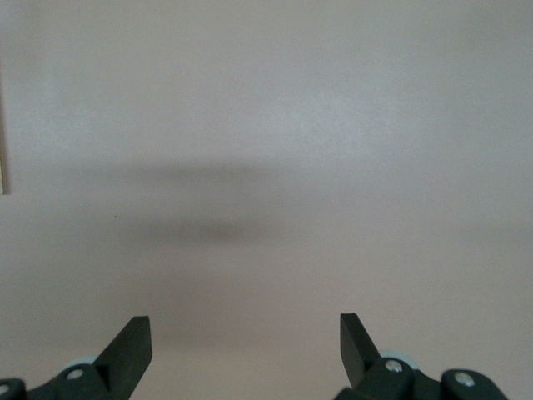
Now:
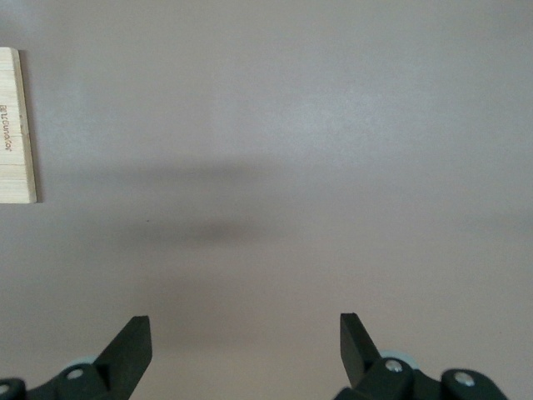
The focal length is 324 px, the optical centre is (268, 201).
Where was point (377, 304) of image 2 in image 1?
[342, 307]
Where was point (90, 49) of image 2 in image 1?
[61, 42]
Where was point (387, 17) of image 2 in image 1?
[357, 22]
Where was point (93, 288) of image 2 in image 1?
[59, 282]
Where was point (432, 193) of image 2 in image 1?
[399, 198]
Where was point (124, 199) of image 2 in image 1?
[92, 194]
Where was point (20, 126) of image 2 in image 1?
out of view
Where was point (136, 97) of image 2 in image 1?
[106, 92]
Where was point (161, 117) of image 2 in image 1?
[131, 113]
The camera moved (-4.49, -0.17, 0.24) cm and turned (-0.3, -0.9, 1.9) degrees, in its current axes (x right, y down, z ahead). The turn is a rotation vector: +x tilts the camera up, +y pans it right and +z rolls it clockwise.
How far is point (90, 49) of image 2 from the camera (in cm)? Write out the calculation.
Same point in image 1: (61, 42)
Lens distortion: small
Corrected for the turn = (61, 42) rotated by (0.3, 0.9, -1.9) degrees = (62, 48)
Parallax in x = 62 - 90 = -28 px
Pixels from centre = 62 - 268 = -206 px
Depth = (focal length * move right - pixels from centre * move ahead) / parallax = (324 * (-4.49) - (-206) * 0.24) / (-28) = (-1454.76 - (-49.44)) / (-28) = -1405.32 / (-28) = 50.2 cm
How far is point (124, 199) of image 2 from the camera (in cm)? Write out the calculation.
Same point in image 1: (92, 194)
Lens distortion: small
Corrected for the turn = (92, 194) rotated by (0.3, 0.9, -1.9) degrees = (98, 198)
Parallax in x = 98 - 124 = -26 px
Pixels from centre = 98 - 268 = -170 px
Depth = (focal length * move right - pixels from centre * move ahead) / parallax = (324 * (-4.49) - (-170) * 0.24) / (-26) = (-1454.76 - (-40.8)) / (-26) = -1413.96 / (-26) = 54.4 cm
